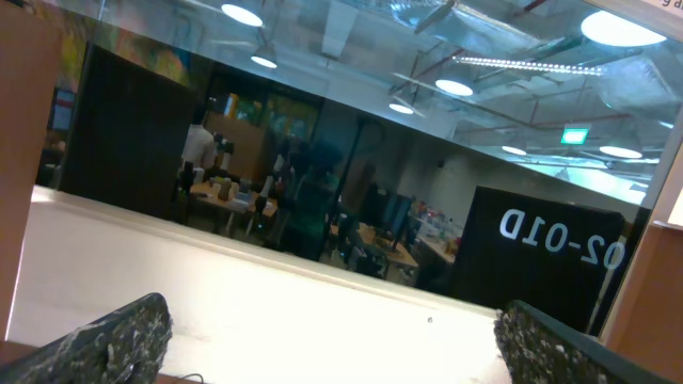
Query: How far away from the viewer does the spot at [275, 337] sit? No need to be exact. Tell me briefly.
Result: The depth of the spot at [275, 337] is 93 centimeters.
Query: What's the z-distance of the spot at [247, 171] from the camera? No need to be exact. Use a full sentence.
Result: The distance between the lens and the spot at [247, 171] is 98 centimeters.
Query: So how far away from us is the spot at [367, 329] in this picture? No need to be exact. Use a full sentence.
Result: The camera sees the spot at [367, 329] at a depth of 96 centimeters.
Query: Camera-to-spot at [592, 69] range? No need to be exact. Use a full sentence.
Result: From where the picture was taken, the spot at [592, 69] is about 100 centimeters away.
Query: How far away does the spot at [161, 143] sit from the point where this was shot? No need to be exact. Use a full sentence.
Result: In camera coordinates, the spot at [161, 143] has a depth of 91 centimeters.
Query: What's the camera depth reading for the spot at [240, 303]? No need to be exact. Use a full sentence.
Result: The camera is separated from the spot at [240, 303] by 91 centimeters.
